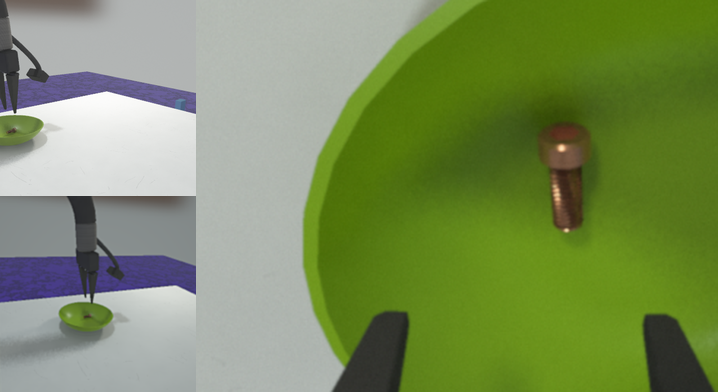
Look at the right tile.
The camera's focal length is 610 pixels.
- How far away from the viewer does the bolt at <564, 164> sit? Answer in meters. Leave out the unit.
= 0.136
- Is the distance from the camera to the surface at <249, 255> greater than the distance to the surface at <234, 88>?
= yes
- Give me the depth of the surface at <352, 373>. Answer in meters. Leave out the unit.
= 0.094
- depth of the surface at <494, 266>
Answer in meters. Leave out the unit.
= 0.171
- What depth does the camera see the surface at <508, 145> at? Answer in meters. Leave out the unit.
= 0.149
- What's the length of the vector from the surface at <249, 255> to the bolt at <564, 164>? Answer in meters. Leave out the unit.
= 0.100
